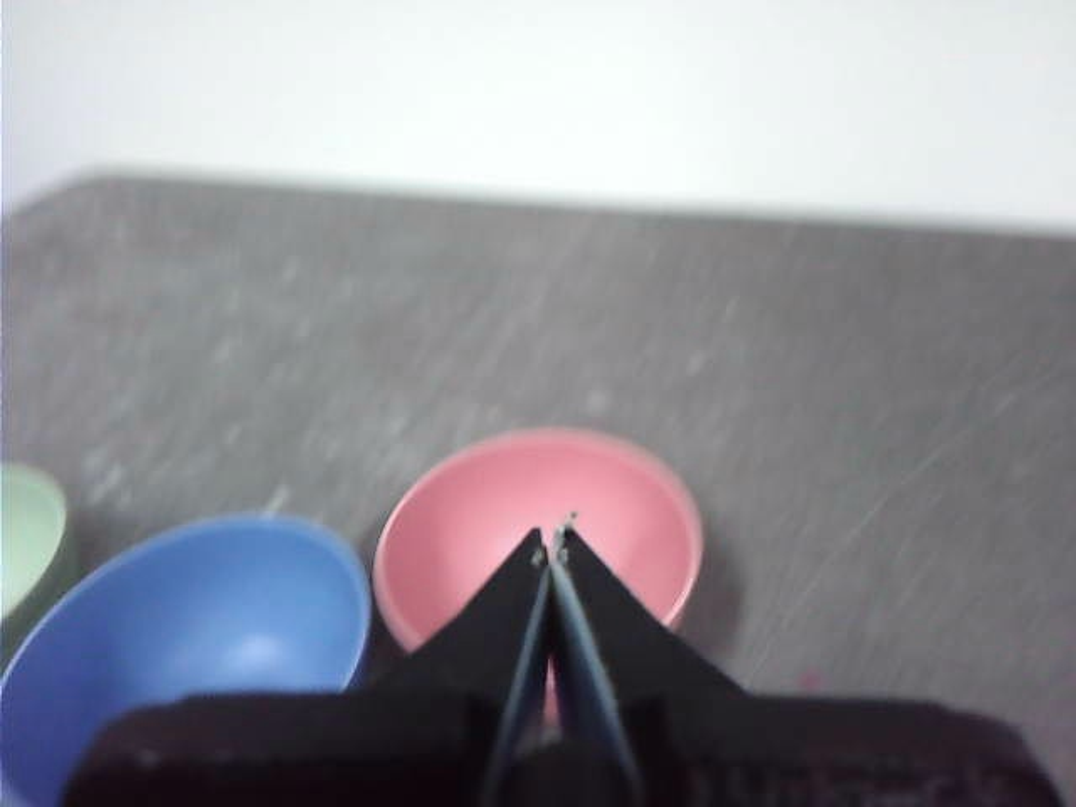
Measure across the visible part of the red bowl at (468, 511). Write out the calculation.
Physical size ≈ 15.1 cm
Edge pixels: (377, 548), (700, 519)
Size in pixels = sqrt((700 - 377)^2 + (548 - 519)^2) = 324 px
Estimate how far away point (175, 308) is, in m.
0.684
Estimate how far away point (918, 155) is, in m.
0.718
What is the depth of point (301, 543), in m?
0.366
